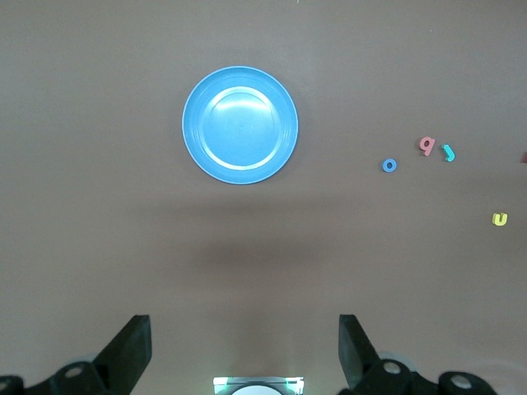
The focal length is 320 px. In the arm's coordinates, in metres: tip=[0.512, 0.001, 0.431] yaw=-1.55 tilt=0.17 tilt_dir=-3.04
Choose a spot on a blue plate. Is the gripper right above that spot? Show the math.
Blue plate: pixel (240, 119)
Where the gripper would land: (256, 176)
Error right in the image ≈ -0.025 m
Error up in the image ≈ 0.099 m
Image right, in the arm's axes = (cos(yaw), sin(yaw)) = (cos(-1.55), sin(-1.55)) = (0.021, -1.000)
Image up, in the arm's axes = (-sin(yaw), cos(yaw)) = (1.000, 0.021)
Move = error right * image right + error up * image up = -0.025 * (0.021, -1.000) + 0.099 * (1.000, 0.021) = (0.098, 0.027) m
New position = tip + move = (0.512, 0.001) + (0.098, 0.027) = (0.610, 0.028) m
Distance to move = sqrt(0.098^2 + 0.027^2) = 0.102 m
Lined up (within 0.02 m)? 0.102 >= 0.02, so no
